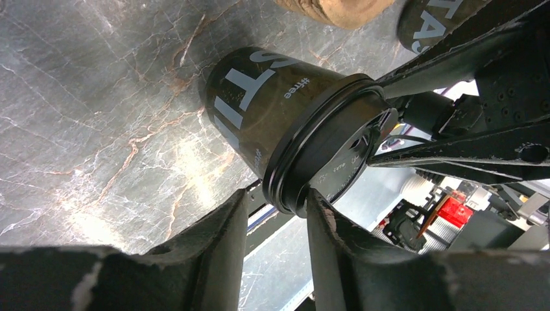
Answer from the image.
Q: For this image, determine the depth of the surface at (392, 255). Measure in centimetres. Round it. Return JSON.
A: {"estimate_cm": 6}
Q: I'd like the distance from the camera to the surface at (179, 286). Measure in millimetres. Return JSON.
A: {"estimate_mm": 49}
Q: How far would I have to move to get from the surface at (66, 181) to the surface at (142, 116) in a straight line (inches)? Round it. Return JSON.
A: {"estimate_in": 2}
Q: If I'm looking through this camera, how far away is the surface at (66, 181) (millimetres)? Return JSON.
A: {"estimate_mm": 161}
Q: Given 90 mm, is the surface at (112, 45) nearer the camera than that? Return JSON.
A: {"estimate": false}
